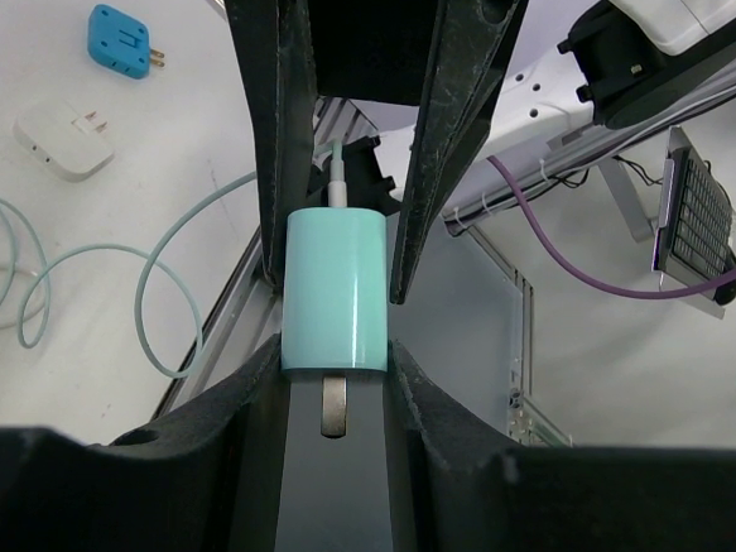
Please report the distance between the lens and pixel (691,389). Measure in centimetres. 102.9 centimetres
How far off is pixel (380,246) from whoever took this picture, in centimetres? 13.4 centimetres
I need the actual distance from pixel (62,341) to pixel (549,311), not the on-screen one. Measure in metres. 0.932 metres
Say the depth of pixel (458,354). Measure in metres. 0.773 metres
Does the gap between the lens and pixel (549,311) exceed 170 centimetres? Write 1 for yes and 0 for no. 0
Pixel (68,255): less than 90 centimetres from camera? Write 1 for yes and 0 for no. 1
